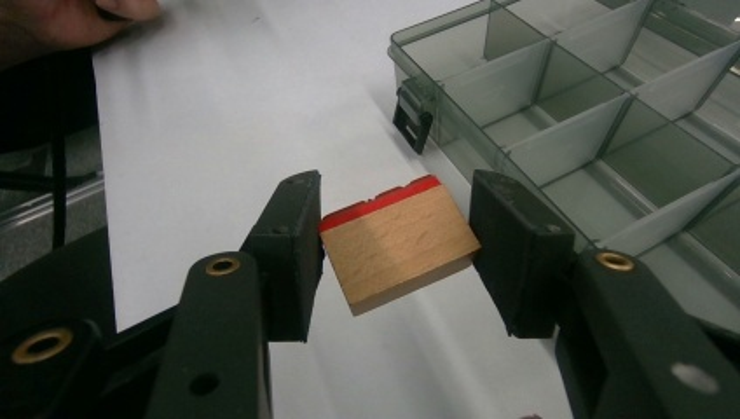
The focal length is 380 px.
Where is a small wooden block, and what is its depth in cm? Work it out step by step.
Pixel: (398, 238)
Endpoints: (334, 268), (459, 214)
Apparent size = √((459 − 334)² + (268 − 214)²) = 136 px
True size ≈ 3.2 cm
Depth = focal length × true size / apparent size = 380 × 3.2 / 136 = 8.9 cm
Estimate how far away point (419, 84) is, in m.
0.18
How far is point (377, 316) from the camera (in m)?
0.16
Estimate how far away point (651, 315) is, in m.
0.06
